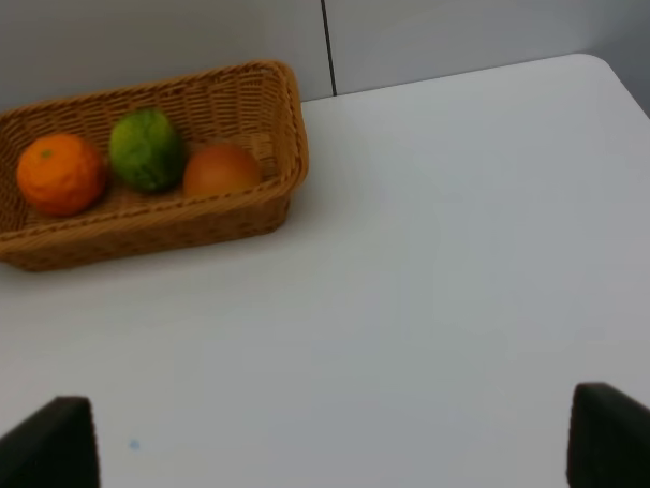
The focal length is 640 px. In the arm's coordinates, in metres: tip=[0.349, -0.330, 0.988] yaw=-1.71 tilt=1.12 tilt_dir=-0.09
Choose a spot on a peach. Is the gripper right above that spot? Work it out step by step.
Peach: at (220, 172)
Where the gripper would land: below the image
Error right in the image ≈ -0.102 m
Error up in the image ≈ 0.348 m
Image right, in the arm's axes = (cos(yaw), sin(yaw)) = (cos(-1.71), sin(-1.71)) = (-0.139, -0.990)
Image up, in the arm's axes = (-sin(yaw), cos(yaw)) = (0.990, -0.139)
Move = error right × image right + error up × image up = -0.102 × (-0.139, -0.990) + 0.348 × (0.990, -0.139) = (0.359, 0.053) m
Goal = tip + move = (0.349, -0.330) + (0.359, 0.053) = (0.708, -0.277) m
Distance to move = √(0.359² + 0.053²) = 0.363 m
Lined up (within 0.02 m)? 0.363 ≥ 0.02, so no
